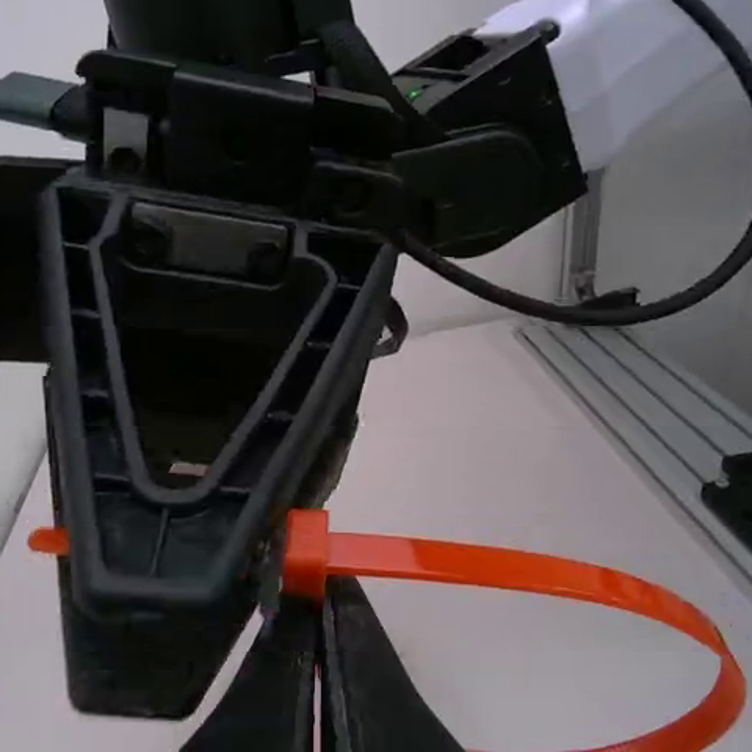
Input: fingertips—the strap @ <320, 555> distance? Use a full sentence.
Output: The strap @ <320, 555> is located 1.9 centimeters from the end effector's fingertips.
